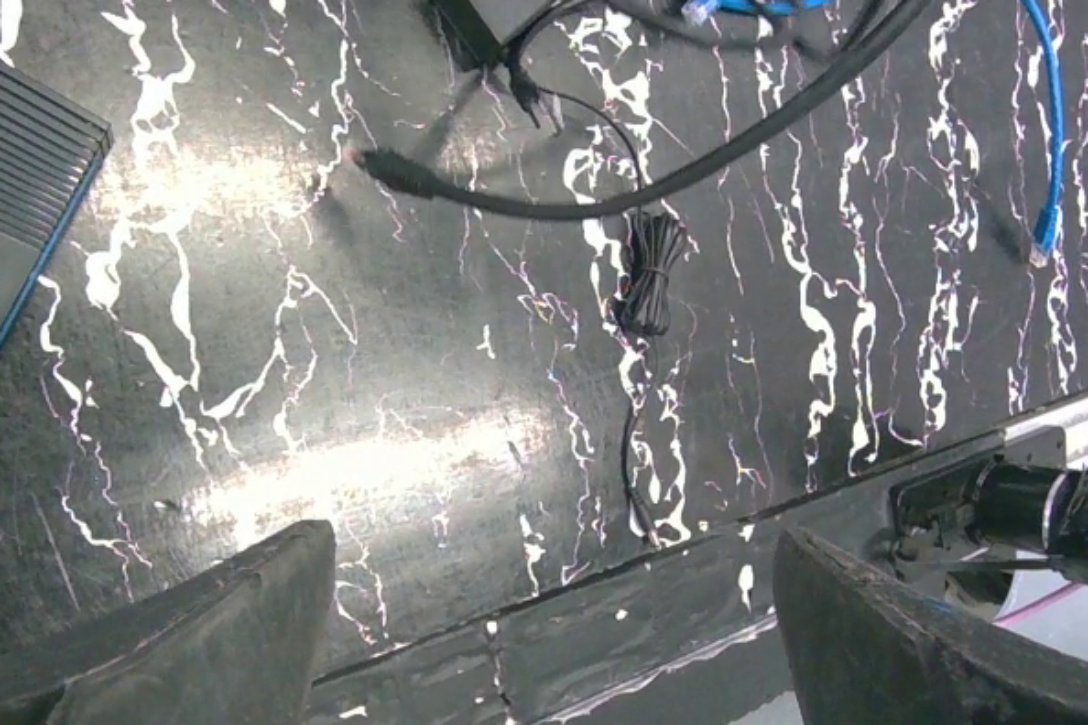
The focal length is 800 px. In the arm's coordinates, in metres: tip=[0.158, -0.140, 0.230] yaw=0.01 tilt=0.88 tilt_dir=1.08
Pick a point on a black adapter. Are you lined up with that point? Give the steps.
Black adapter: pixel (471, 37)
Where the gripper would land if lowered vertically: (295, 428)
Offset right in the image ≈ 0.079 m
Offset up in the image ≈ 0.170 m
Image right, in the arm's axes = (cos(yaw), sin(yaw)) = (cos(0.01), sin(0.01)) = (1.000, 0.010)
Image up, in the arm's axes = (-sin(yaw), cos(yaw)) = (-0.010, 1.000)
Move = offset right × image right + offset up × image up = 0.079 × (1.000, 0.010) + 0.170 × (-0.010, 1.000) = (0.077, 0.171) m
Goal = tip + move = (0.158, -0.140) + (0.077, 0.171) = (0.235, 0.031) m
Distance to move = √(0.077² + 0.171²) = 0.188 m
Lined up (within 0.02 m)? 0.188 ≥ 0.02, so no
